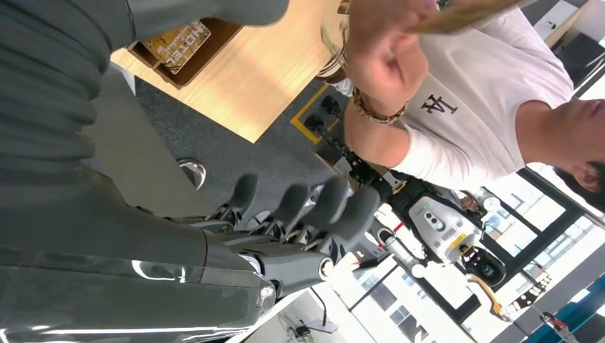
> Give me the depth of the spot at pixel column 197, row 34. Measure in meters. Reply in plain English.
The depth of the spot at pixel column 197, row 34 is 0.306 m.
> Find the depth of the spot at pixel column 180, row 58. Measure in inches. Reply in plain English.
Seen from the camera, the spot at pixel column 180, row 58 lies at a depth of 12.1 in.
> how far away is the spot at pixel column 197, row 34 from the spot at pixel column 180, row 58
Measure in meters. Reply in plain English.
The vector from the spot at pixel column 180, row 58 to the spot at pixel column 197, row 34 has a length of 0.028 m.
